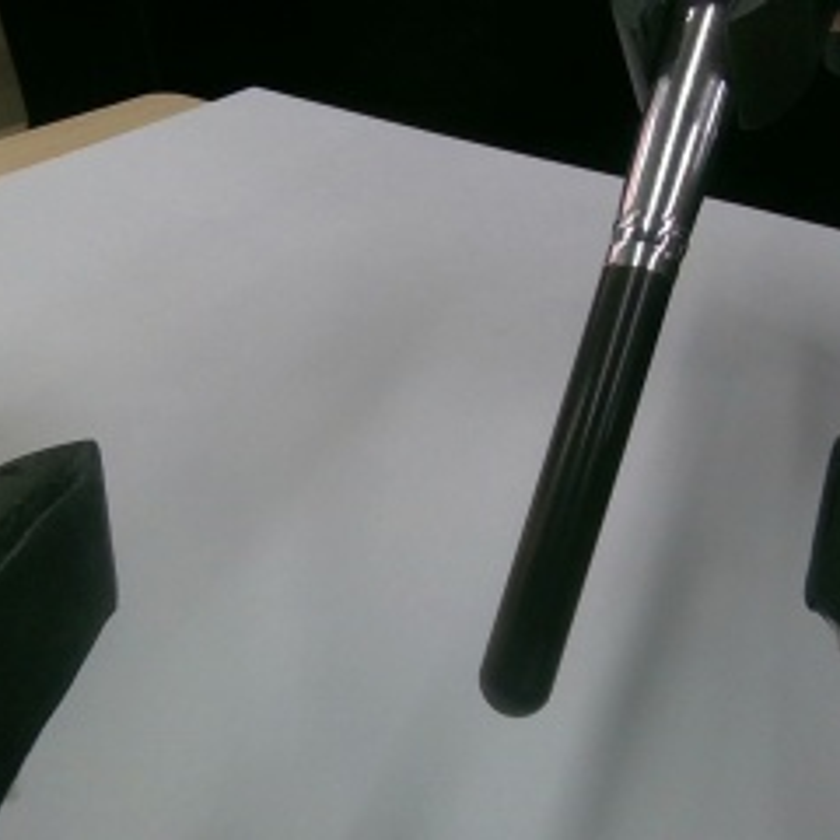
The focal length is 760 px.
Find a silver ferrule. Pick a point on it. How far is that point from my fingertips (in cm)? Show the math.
Where the fingertips would meet: at (446, 470), depth ≈ 11.4 cm
Silver ferrule: at (656, 208), depth ≈ 11.8 cm
Forward = object depth − fingertip depth = 11.8 − 11.4 = 0.4 cm
Right of the fingertips ≈ 3.3 cm
Down from the fingertips ≈ -4.0 cm
Total distance = √(forward² + right² + down²) = √(0.4² + 3.3² + (-4.0)²) = 5.2 cm
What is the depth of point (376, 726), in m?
0.194
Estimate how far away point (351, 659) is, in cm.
20.8
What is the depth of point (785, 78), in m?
0.124
